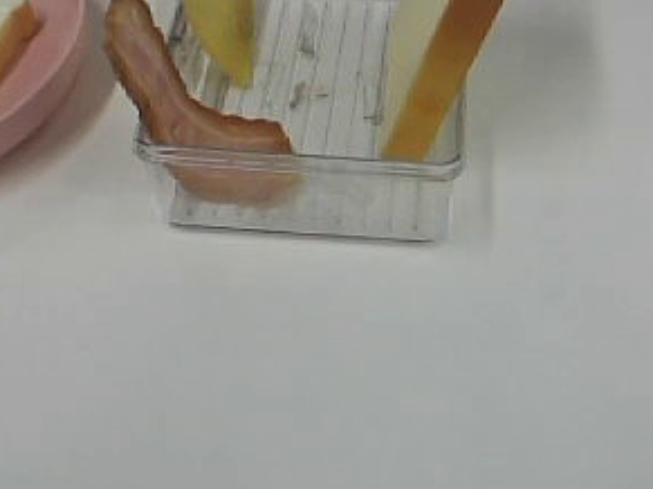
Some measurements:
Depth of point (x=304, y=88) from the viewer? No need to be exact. 0.55 m
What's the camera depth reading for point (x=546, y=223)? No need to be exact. 0.48 m
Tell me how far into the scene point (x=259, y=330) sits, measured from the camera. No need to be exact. 0.45 m
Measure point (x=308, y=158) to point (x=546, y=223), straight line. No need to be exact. 0.11 m
